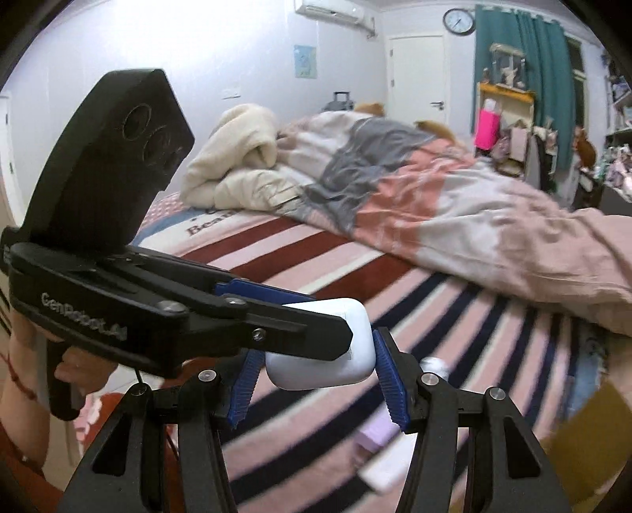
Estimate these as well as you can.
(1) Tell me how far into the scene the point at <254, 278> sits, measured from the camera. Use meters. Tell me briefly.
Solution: 0.430 m, roughly.
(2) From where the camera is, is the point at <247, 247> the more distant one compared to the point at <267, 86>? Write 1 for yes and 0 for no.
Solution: 0
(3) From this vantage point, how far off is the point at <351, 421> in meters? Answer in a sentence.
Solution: The depth is 0.232 m.
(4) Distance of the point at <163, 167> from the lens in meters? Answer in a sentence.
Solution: I'd say 0.100 m.
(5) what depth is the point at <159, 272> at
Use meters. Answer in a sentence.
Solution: I'd say 0.102 m.
